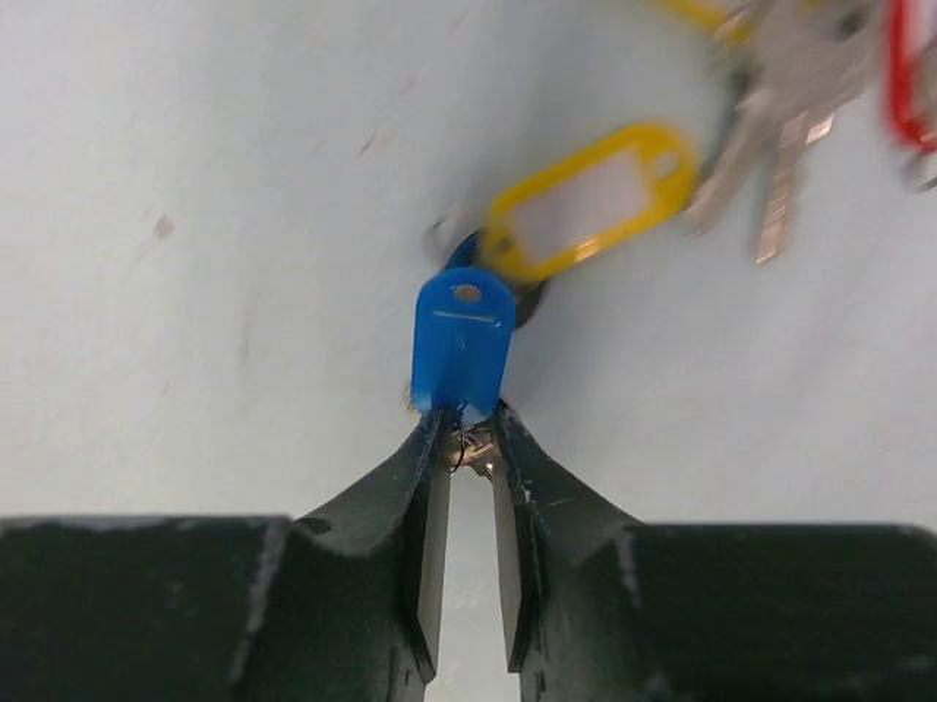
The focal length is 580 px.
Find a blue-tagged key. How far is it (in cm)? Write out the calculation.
Position in the image: (463, 329)
Opposite edges: (414, 337), (506, 352)
Span in the image = √((506 - 414)² + (352 - 337)²) = 93 px
Physical span ≈ 2.1 cm
Distance = focal length · physical span / span in the image = 580 · 2.1 / 93 = 13.1 cm
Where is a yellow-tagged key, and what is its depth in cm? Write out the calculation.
Position in the image: (622, 186)
Opposite edges: (480, 257), (692, 151)
Span in the image = √((692 - 480)² + (257 - 151)²) = 237 px
Physical span ≈ 5.2 cm
Distance = focal length · physical span / span in the image = 580 · 5.2 / 237 = 12.7 cm
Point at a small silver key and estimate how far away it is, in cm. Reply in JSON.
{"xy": [811, 57], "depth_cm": 11.2}
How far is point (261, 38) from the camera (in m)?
0.123
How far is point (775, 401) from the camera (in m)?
0.145
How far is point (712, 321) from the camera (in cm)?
13.8
